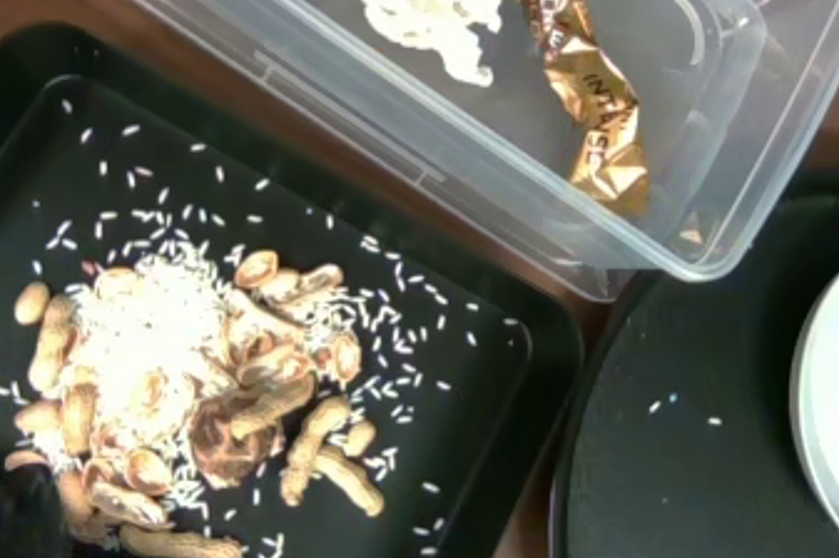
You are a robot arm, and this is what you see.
The Euclidean distance from the gripper fingertips to the round black tray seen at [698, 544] is 13.6 inches.
